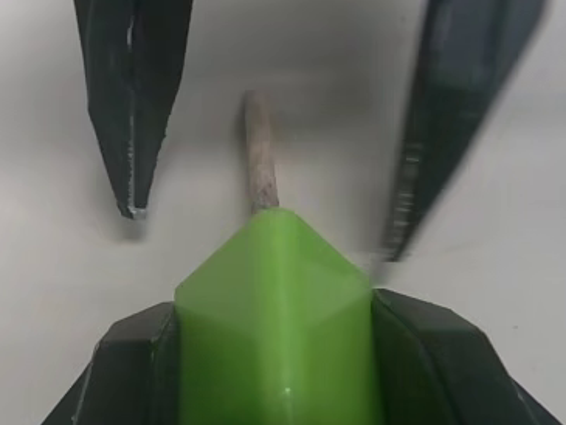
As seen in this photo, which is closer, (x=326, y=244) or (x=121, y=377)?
(x=121, y=377)

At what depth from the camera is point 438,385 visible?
0.227 ft

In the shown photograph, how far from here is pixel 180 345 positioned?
0.281ft

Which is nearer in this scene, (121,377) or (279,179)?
(121,377)

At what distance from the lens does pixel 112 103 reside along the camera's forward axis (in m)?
0.10

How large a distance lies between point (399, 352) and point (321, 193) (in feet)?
0.14

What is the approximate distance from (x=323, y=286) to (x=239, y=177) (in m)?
0.04

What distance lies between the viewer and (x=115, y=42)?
0.10 metres

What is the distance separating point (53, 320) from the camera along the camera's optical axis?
10.3 cm

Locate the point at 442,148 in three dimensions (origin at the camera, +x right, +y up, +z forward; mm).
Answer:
(24, 10, 98)

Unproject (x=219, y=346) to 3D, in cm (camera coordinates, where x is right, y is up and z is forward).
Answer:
(-0.9, -1.8, 8.2)

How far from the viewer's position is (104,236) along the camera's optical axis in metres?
0.11

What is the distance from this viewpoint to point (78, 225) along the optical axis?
0.11 m

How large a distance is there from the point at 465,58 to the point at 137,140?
5.4cm

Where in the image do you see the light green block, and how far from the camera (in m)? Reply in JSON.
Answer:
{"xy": [273, 359], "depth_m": 0.076}

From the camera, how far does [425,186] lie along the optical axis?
0.10m
